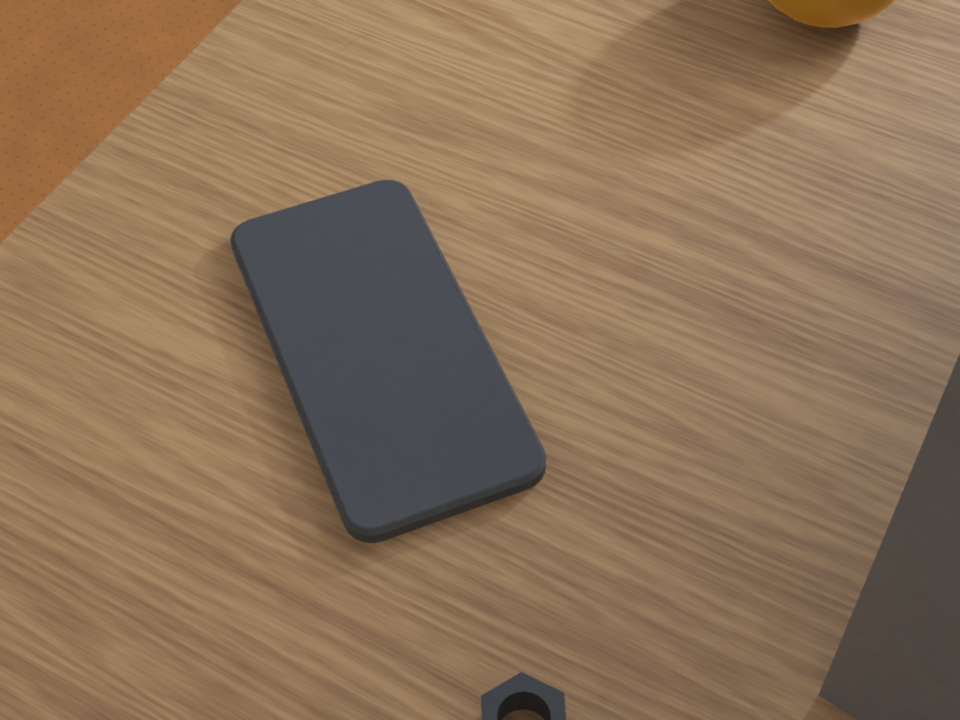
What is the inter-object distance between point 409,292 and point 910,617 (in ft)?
0.756

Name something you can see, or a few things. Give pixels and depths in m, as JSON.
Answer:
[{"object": "phone", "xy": [385, 361], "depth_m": 0.537}]

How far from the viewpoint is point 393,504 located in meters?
0.500

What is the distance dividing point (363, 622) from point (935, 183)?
0.968ft

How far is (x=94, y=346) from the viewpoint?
1.813 feet

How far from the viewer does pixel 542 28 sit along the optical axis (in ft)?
2.152

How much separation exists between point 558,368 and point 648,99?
14.8 centimetres

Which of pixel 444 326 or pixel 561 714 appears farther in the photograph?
pixel 444 326

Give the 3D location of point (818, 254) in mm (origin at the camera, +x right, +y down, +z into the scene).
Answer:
(132, -41, 575)

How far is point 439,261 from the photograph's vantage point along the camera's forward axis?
0.565m

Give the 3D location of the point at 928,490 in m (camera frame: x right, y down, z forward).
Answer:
(0.110, 0.032, 0.361)

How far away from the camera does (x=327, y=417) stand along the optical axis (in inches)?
20.56

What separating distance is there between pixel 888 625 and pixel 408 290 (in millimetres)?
225

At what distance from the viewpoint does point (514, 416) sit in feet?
1.711

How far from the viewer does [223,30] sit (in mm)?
658

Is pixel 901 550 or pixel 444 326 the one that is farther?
pixel 444 326

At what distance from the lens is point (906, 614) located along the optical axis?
0.404m

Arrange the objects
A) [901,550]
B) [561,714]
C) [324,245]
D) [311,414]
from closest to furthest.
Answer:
[901,550]
[561,714]
[311,414]
[324,245]
